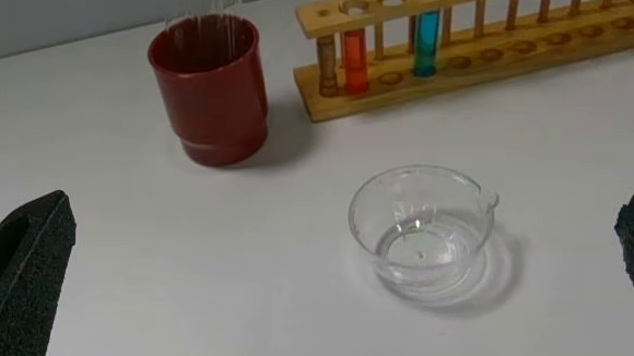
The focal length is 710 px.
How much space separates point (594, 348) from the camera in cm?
39.0

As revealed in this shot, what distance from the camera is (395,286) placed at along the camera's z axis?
438 mm

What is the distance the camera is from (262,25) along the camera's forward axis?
68.4 centimetres

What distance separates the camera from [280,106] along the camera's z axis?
59.0cm

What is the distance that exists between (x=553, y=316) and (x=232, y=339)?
0.622 ft

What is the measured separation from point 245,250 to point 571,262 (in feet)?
0.681

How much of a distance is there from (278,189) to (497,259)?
0.534ft

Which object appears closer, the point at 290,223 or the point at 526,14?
the point at 290,223

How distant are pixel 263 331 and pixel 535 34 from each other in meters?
0.344

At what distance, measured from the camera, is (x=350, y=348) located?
0.407 m

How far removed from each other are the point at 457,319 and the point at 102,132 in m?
0.333

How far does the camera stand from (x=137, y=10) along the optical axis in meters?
0.712

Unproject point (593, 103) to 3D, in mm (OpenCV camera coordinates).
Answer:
(206, -55, 541)

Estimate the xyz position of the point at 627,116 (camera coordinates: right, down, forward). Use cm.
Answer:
(22.6, -4.4, 52.7)

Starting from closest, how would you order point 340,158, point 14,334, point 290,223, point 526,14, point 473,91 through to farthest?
1. point 14,334
2. point 290,223
3. point 340,158
4. point 473,91
5. point 526,14

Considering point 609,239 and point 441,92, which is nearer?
point 609,239

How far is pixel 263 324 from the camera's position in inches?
16.79

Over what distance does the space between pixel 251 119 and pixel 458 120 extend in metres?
0.156

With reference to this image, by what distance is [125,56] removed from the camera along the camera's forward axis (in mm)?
673

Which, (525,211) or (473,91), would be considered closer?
(525,211)

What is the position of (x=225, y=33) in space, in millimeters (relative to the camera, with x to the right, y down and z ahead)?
(-69, -108, 538)

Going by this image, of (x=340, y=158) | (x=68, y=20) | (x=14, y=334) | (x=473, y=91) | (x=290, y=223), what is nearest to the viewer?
(x=14, y=334)

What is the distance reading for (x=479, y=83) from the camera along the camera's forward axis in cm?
57.8
